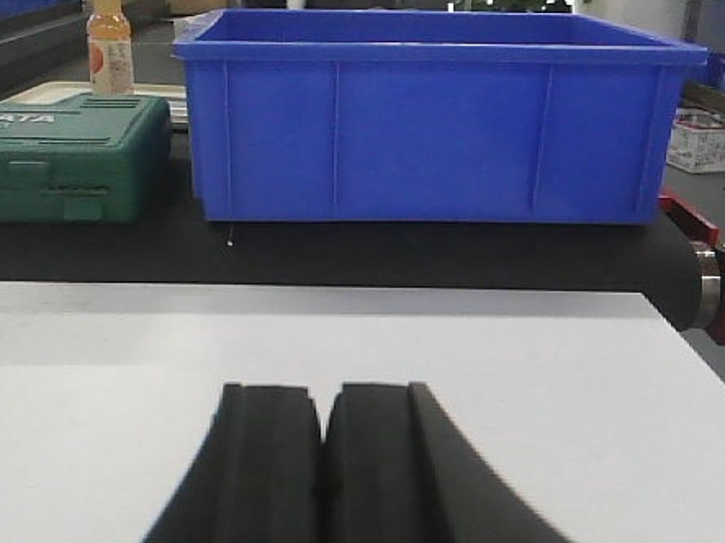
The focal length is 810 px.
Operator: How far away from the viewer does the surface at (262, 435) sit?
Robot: 10.2 cm.
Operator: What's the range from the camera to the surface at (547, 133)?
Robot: 74.1 cm.
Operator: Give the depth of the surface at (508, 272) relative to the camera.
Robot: 74.7 cm.
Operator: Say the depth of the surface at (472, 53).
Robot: 69.8 cm.
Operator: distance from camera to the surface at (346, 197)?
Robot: 75.6 cm.
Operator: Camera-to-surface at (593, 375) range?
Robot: 60.8 cm.
